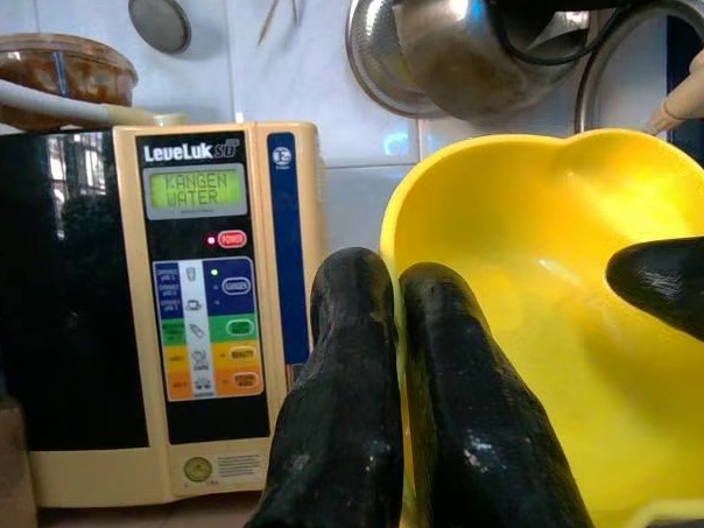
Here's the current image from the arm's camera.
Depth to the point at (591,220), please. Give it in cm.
16.4 cm
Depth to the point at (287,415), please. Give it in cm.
6.2 cm
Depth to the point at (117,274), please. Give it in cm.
31.9 cm
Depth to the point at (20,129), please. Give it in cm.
31.6 cm
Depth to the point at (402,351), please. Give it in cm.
8.9 cm
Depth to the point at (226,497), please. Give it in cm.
36.8 cm
